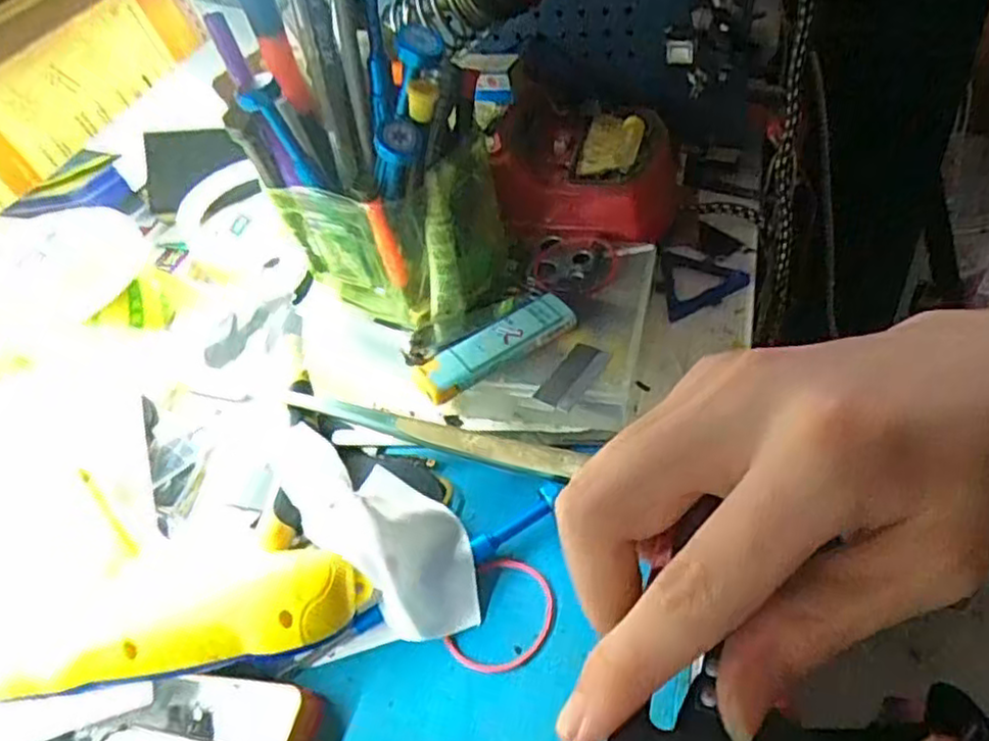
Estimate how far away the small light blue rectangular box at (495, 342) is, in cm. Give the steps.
Edges: (420, 390), (568, 304)
True size ≈ 7.7 cm
Size in pixels = √((568 - 420)² + (390 - 304)²) = 171 px
Focal length ≈ 710 px
Depth = focal length · true size / size in pixels = 710 · 7.7 / 171 = 32.0 cm
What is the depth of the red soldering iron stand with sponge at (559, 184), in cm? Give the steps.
Edges: (491, 167), (680, 167)
True size ≈ 10.4 cm
Size in pixels = 680 - 491 = 189 px
Depth = focal length · true size / size in pixels = 710 · 10.4 / 189 = 39.1 cm
